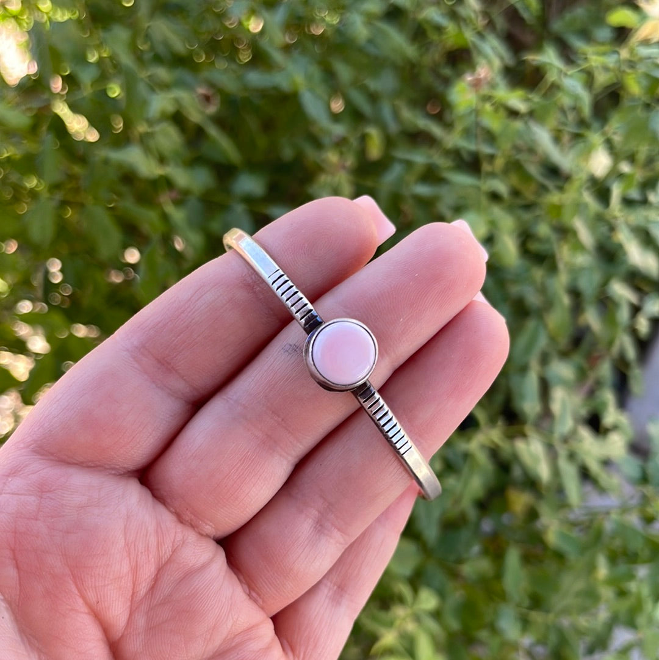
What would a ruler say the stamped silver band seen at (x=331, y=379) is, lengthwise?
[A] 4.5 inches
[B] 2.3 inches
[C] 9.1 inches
[B] 2.3 inches
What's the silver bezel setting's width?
0.5 inches.
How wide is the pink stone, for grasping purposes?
0.4 inches.
